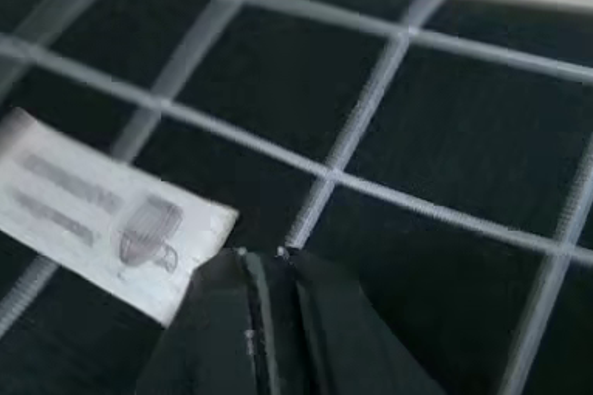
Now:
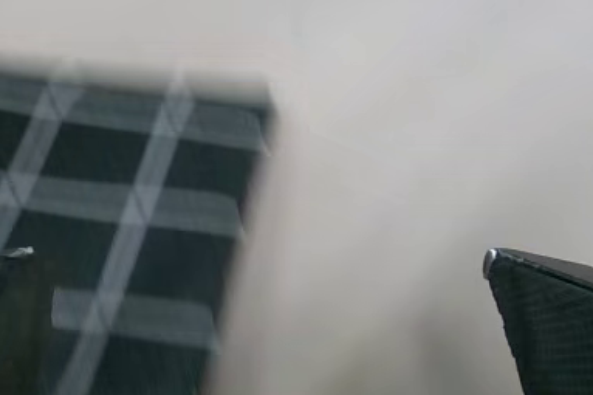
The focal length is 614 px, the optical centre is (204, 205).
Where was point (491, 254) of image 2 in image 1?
on the gripper
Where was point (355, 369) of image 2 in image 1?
out of view
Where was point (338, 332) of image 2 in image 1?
out of view
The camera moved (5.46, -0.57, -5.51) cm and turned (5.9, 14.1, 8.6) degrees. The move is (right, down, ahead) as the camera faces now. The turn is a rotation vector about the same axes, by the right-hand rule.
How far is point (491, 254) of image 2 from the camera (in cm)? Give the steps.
In image 1: it moves with the camera, so can't triangulate
Depth by eye ≈ 10.3 cm
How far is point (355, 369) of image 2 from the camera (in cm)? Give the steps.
In image 1: out of view, so can't triangulate
Depth by eye ≈ 13.6 cm
